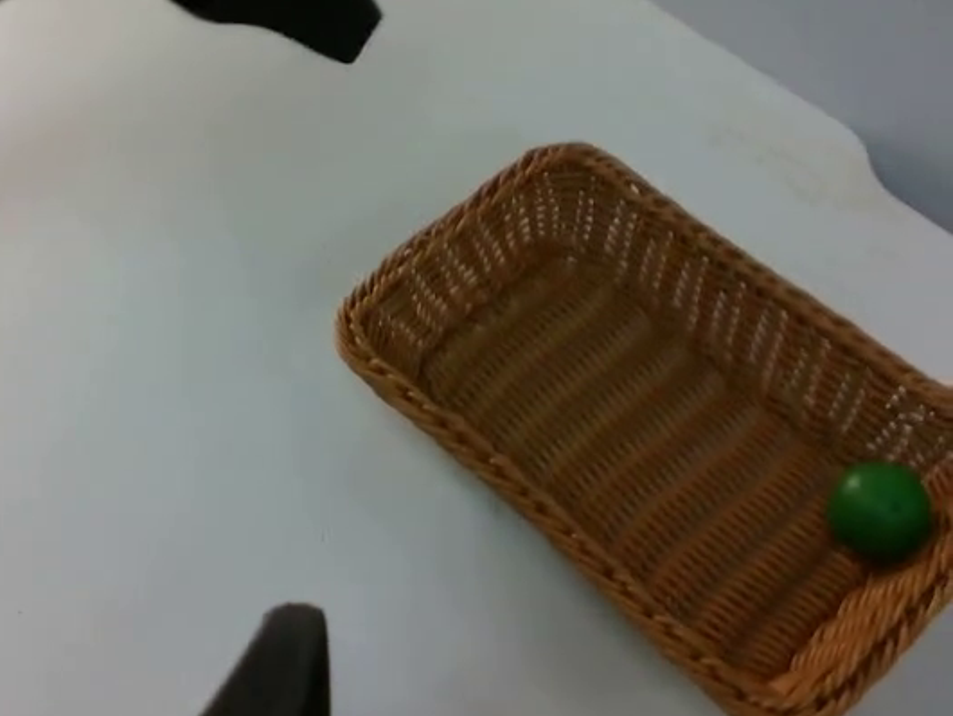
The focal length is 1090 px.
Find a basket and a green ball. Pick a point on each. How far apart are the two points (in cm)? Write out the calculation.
Basket: pixel (667, 407), depth ≈ 57.4 cm
Green ball: pixel (878, 511), depth ≈ 49.6 cm
Difference in the image plane ≈ 8.5 cm
Depth difference = 57.4 - 49.6 = 7.8 cm
Total distance = sqrt(difference in the image plane^2 + depth difference^2) = sqrt(8.5^2 + 7.8^2) = 11.5 cm
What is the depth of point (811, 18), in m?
0.705
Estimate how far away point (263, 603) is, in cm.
52.6
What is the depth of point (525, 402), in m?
0.576
